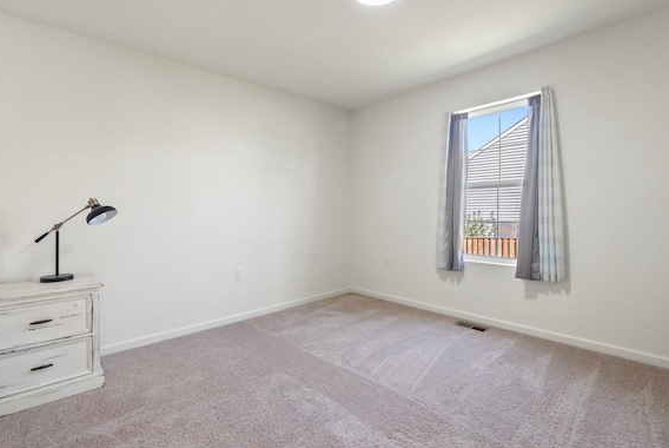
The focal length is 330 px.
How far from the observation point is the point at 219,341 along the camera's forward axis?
116 inches

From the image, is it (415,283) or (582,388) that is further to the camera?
(415,283)

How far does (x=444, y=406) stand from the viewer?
2014 mm

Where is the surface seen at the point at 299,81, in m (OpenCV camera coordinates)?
(-0.38, -1.54, 3.61)

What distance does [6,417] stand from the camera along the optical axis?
5.95 feet

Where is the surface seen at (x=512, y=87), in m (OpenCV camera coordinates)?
(1.68, -1.28, 3.21)

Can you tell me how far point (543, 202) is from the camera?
9.74 feet

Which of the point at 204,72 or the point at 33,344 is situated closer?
the point at 33,344

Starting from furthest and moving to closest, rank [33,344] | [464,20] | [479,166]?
1. [479,166]
2. [464,20]
3. [33,344]

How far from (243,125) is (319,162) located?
1149 mm

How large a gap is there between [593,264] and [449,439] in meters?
2.02

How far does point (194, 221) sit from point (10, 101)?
60.9 inches

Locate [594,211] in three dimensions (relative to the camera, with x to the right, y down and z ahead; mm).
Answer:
(2098, -100, 2786)

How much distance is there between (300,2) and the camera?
7.37 feet

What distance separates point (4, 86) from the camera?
7.34ft

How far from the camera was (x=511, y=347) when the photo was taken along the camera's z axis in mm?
2883

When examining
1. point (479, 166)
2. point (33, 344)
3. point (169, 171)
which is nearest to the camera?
point (33, 344)

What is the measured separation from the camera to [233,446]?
1.64 meters

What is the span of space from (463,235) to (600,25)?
204 centimetres

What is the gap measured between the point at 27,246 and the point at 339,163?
3364 millimetres

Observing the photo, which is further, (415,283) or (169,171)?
(415,283)

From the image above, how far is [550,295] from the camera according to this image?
303 cm

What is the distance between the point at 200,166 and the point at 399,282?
2.65 meters
